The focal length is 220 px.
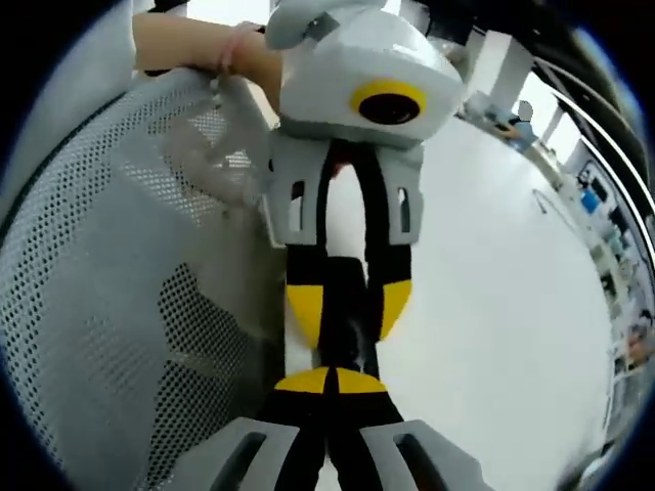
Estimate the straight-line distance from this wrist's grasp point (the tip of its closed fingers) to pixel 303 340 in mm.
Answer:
31

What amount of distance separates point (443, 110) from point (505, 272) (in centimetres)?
24.2

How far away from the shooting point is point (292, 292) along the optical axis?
4.43 inches

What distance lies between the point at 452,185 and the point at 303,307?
29.5 centimetres

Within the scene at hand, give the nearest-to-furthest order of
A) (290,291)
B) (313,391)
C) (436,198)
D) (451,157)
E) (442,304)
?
(313,391)
(290,291)
(442,304)
(436,198)
(451,157)

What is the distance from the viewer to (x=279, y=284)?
17.1 centimetres

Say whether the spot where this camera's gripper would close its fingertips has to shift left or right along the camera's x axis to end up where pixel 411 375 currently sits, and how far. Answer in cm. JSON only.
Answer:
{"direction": "right", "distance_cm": 5.1}

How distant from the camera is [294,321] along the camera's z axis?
14.5cm

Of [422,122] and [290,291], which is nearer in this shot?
[422,122]

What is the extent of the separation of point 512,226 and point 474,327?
228 mm

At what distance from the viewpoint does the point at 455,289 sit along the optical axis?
0.181m

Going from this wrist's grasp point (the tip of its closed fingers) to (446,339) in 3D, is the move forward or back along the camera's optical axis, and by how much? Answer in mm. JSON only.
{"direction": "forward", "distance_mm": 27}

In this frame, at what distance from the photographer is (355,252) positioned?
0.186 meters

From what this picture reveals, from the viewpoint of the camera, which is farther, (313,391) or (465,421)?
(465,421)

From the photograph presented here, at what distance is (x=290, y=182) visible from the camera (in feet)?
0.327

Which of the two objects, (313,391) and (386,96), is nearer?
(386,96)

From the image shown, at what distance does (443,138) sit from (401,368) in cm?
48.6

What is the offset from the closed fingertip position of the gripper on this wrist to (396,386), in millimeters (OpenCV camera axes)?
(38, 34, 4)

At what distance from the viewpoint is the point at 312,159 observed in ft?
0.321

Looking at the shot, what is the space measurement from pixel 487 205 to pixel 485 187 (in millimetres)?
63

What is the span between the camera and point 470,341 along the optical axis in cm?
15.5

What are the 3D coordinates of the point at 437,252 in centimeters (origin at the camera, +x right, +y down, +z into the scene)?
(11.1, -1.0, 20.1)

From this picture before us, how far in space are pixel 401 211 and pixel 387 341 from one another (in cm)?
9.3

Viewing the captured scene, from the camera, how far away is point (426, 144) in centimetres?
33.9

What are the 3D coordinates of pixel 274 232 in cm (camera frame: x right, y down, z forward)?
(-2.7, -1.5, 10.6)

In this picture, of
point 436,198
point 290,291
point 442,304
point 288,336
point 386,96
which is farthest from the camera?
point 436,198

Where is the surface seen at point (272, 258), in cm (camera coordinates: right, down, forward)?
(-4.7, -0.3, 17.8)
